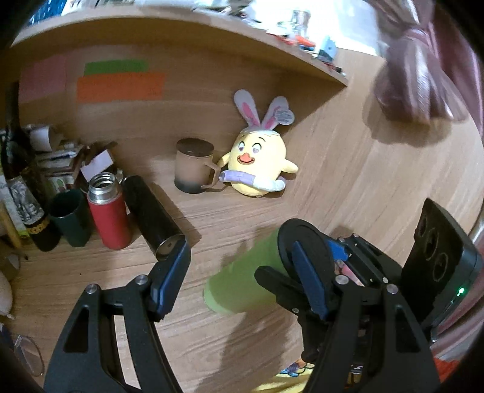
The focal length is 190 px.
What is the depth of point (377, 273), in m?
0.13
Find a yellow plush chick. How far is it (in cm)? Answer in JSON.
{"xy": [257, 166], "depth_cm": 43.7}
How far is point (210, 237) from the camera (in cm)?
36.0
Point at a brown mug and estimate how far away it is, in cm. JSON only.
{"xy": [193, 169], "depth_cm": 41.0}
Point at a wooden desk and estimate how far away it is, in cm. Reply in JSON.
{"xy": [103, 268], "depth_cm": 22.9}
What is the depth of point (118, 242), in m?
0.26
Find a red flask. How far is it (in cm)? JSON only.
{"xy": [109, 211], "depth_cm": 21.9}
